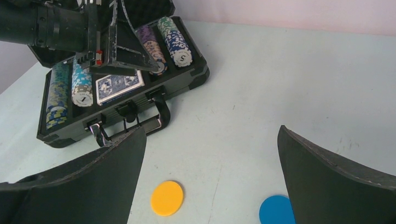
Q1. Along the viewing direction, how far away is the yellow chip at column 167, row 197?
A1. Approximately 13.9 inches.

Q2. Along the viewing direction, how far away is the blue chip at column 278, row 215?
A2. Approximately 11.6 inches.

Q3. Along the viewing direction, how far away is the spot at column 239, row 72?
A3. Approximately 18.3 inches.

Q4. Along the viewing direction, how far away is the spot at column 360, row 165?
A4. Approximately 3.4 inches.

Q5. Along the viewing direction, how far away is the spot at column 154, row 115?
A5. Approximately 17.7 inches.

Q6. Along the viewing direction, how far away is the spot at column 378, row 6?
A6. Approximately 15.5 inches.

